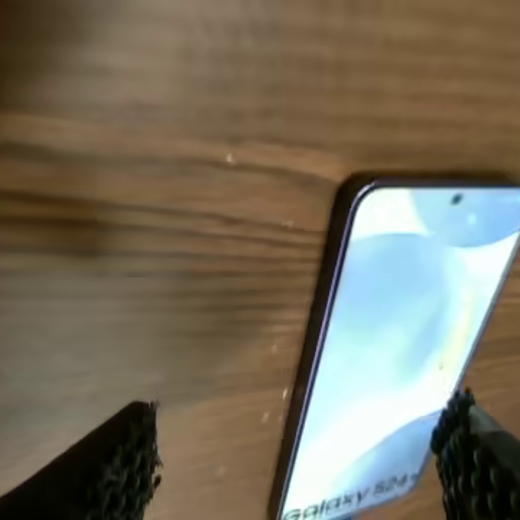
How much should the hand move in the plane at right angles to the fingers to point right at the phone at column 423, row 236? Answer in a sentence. To point right at the phone, I need to shift 44 millimeters to the right and 16 millimeters up.
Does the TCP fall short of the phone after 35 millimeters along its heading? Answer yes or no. Yes.
